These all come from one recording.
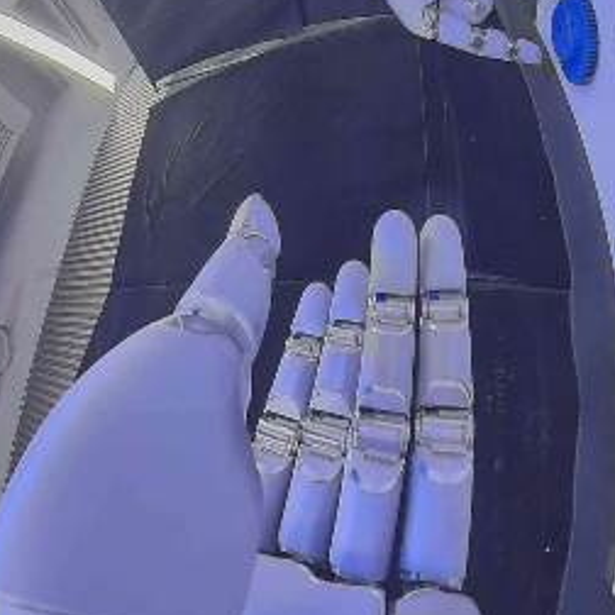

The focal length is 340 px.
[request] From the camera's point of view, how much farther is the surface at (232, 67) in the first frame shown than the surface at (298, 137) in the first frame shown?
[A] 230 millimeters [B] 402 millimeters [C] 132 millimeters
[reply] [A]
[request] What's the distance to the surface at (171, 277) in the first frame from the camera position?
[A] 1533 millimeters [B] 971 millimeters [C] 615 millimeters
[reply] [B]
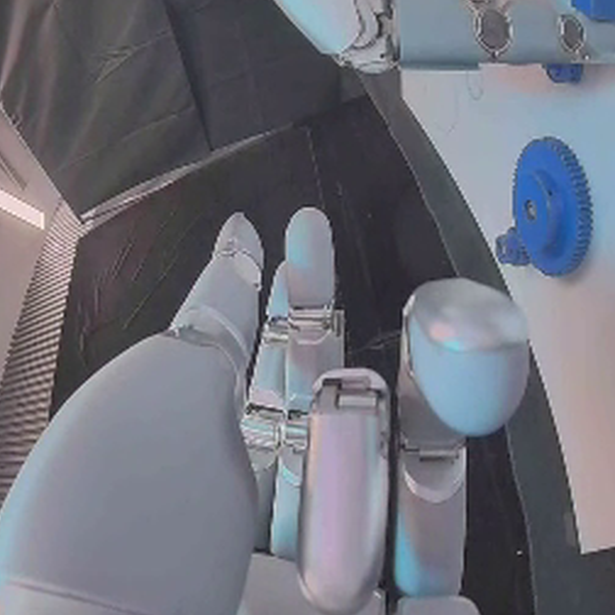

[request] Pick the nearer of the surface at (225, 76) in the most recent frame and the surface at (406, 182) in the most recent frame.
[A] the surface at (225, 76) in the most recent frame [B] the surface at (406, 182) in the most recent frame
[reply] [B]
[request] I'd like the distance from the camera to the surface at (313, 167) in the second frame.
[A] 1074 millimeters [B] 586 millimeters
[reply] [A]
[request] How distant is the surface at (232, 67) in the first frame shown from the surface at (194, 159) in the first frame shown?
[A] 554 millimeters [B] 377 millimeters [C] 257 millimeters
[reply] [B]
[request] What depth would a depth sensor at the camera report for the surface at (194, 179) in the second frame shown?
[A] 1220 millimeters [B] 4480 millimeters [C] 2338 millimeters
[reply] [A]
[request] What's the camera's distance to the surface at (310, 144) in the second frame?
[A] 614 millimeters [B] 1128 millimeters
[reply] [B]
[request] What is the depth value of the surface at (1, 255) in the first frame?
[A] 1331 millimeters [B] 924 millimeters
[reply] [A]
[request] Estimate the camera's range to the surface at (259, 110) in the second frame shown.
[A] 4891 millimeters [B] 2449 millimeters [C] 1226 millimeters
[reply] [C]
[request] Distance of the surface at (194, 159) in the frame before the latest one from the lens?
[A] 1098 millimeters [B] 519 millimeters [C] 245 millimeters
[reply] [A]
